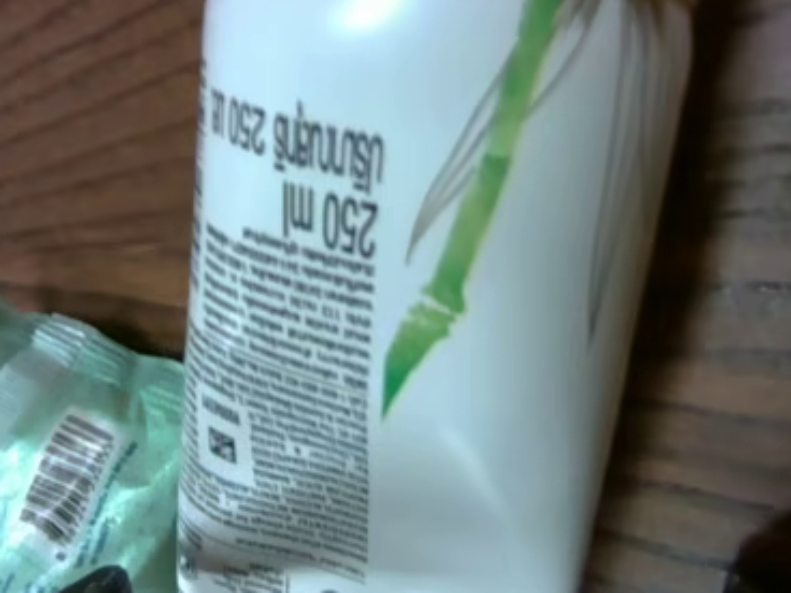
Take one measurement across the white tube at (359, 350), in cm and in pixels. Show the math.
Actual size: about 5.2 cm
Opposite edges: (188, 342), (626, 364)
Size in the image = sqrt((626 - 188)^2 + (364 - 342)^2) = 439 px
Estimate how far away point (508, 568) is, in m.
0.083
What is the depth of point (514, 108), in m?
0.062
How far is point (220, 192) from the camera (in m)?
0.075
